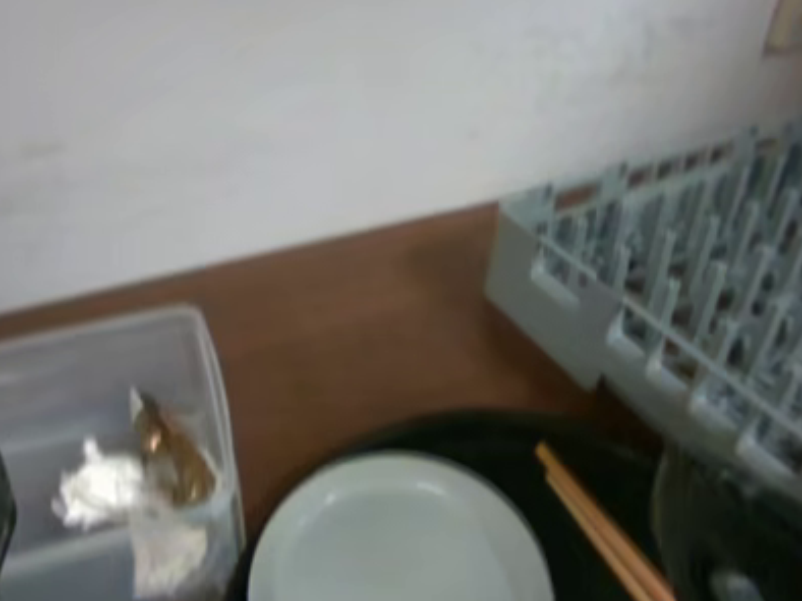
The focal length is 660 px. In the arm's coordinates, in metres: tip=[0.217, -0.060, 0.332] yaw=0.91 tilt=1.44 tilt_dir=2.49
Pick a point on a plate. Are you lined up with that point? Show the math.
Plate: at (397, 536)
Where the gripper would land, going straight down: below the picture
Offset right in the picture ≈ 0.027 m
Offset up in the picture ≈ 0.206 m
Picture right, in the arm's axes = (cos(yaw), sin(yaw)) = (cos(0.91), sin(0.91)) = (0.614, 0.790)
Picture up, in the arm's axes = (-sin(yaw), cos(yaw)) = (-0.790, 0.614)
Move = offset right × picture right + offset up × picture up = 0.027 × (0.614, 0.790) + 0.206 × (-0.790, 0.614) = (-0.146, 0.148) m
Target = tip + move = (0.217, -0.060) + (-0.146, 0.148) = (0.071, 0.088) m
Distance to move = √((-0.146)² + 0.148²) = 0.208 m
Lined up (within 0.02 m)? 0.208 ≥ 0.02, so no
